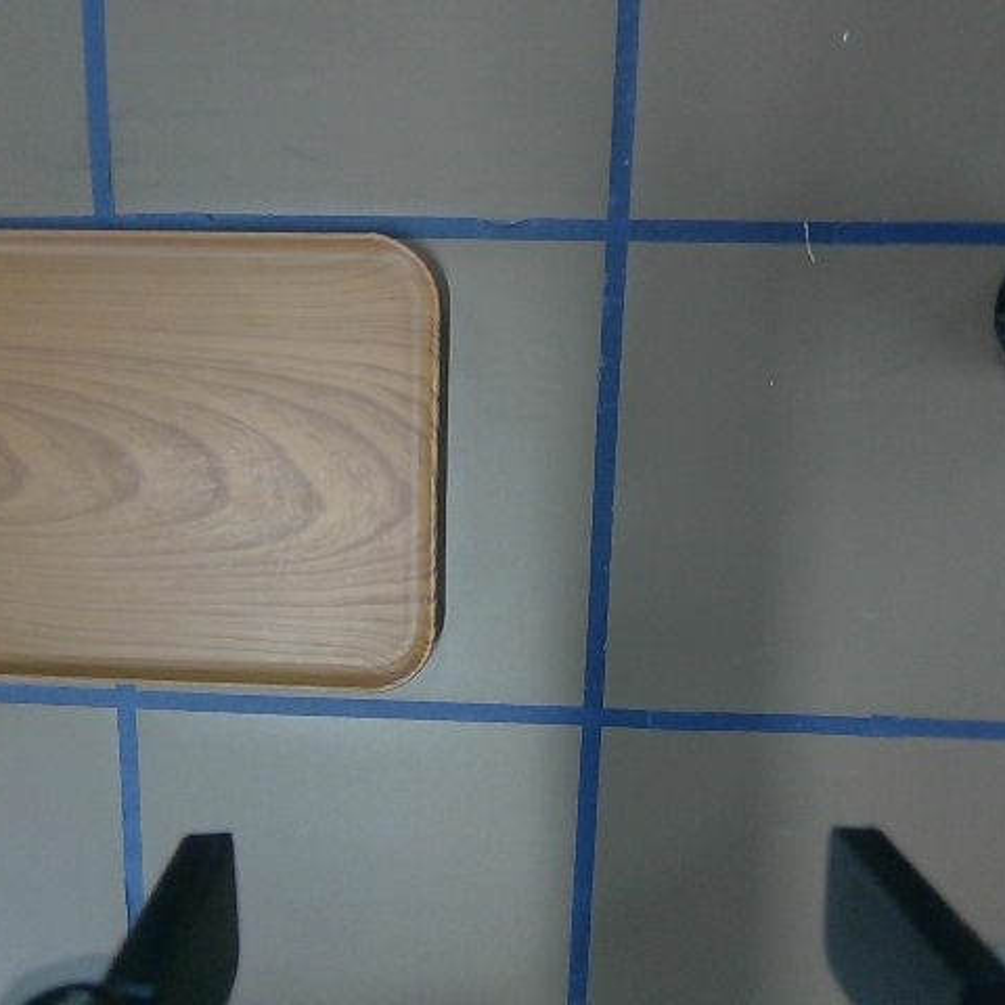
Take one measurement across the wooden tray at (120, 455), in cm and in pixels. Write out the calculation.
Real size ≈ 22.4 cm
Opposite edges: (120, 676), (124, 232)
Apparent size = √((124 - 120)² + (676 - 232)²) = 444 px
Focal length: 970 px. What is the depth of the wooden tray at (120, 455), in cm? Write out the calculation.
Depth = focal length · real size / apparent size = 970 · 22.4 / 444 = 48.9 cm
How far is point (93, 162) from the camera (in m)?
0.456
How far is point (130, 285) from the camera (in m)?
0.465
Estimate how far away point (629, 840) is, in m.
0.506
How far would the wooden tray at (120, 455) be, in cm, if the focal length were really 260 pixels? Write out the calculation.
Depth = focal length · real size / apparent size = 260 · 22.4 / 444 = 13.1 cm
